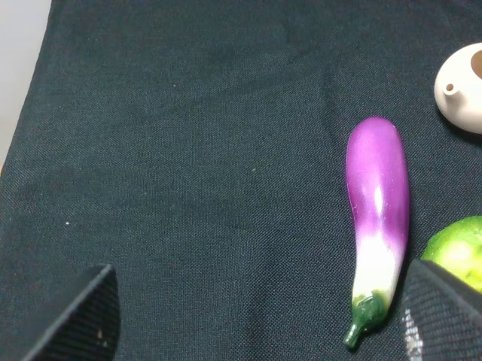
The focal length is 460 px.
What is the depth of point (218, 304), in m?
0.357
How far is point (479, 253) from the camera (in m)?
0.316
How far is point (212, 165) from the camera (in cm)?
42.5
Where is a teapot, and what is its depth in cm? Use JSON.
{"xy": [457, 90], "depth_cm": 39.5}
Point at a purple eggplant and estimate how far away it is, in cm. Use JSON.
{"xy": [377, 176], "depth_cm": 36.9}
